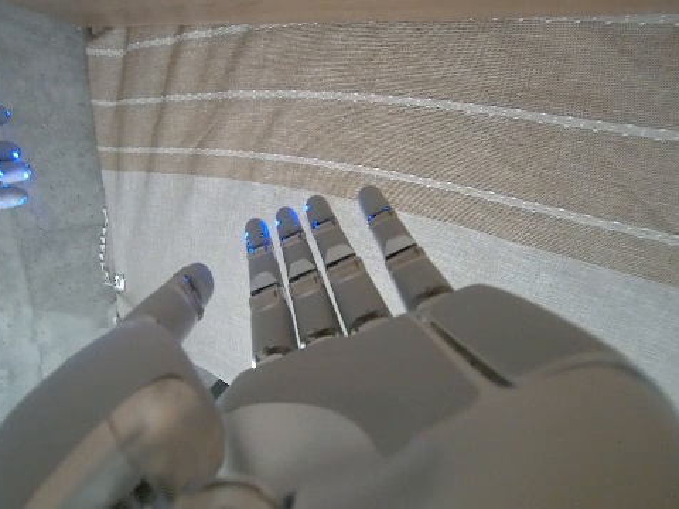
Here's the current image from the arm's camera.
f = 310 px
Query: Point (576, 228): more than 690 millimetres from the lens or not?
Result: no
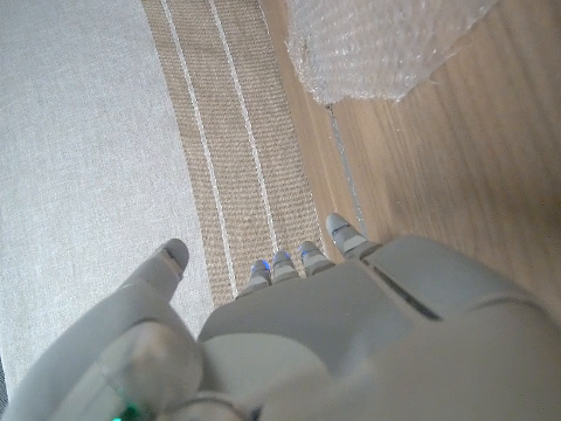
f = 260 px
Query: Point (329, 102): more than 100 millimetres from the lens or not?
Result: yes
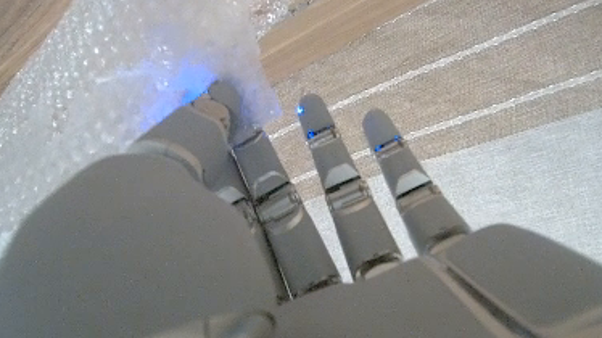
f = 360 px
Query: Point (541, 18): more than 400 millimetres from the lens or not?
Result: yes
